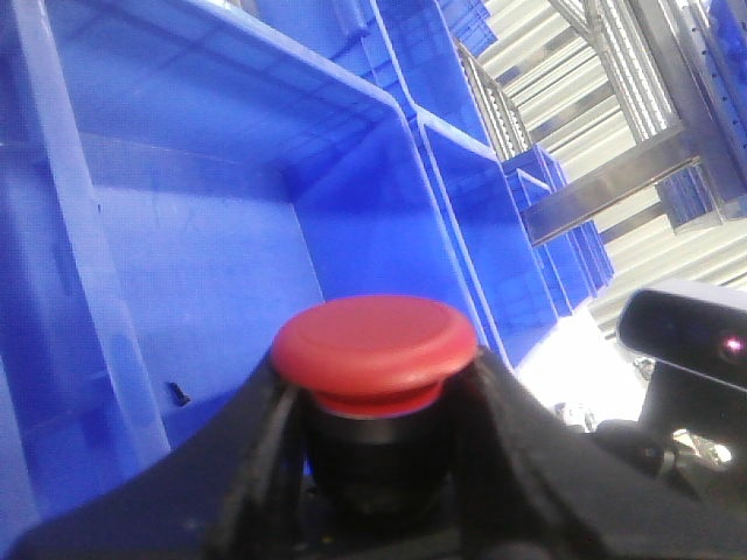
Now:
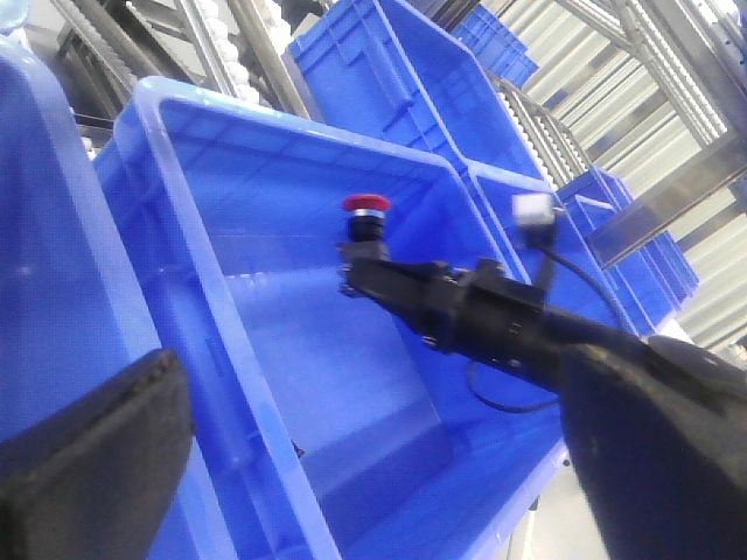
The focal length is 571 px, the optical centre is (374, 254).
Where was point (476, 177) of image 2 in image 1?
[424, 127]
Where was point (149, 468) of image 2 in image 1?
out of view
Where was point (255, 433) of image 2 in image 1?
[103, 372]
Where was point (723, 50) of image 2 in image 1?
[687, 37]
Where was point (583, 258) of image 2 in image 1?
[516, 231]
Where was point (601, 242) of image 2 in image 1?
[535, 219]
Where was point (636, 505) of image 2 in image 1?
on the gripper
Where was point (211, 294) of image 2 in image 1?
[65, 185]
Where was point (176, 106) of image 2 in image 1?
out of view
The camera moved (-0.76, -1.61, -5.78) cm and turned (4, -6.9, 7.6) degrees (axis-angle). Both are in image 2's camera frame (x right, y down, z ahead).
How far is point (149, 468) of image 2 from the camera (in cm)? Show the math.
Match in image 1: out of view, so can't triangulate
Depth by eye ≈ 8.9 cm
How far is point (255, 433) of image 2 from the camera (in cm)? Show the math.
Match in image 1: (103, 372)
Lens distortion: small
With the camera's turn undone = (103, 372) rotated by (-4, 6.9, -7.6) degrees = (198, 437)
Parallax in x = 198 − 255 = -57 px
Pixels from centre = 198 − 374 = -176 px
Depth = (focal length × move right − pixels from centre × move ahead) ÷ parallax = (571 × (-0.76) − (-176) × (-5.78)) ÷ (-57) = (-433.96 − 1017.28) ÷ (-57) = -1451.24 ÷ (-57) = 25.5 cm
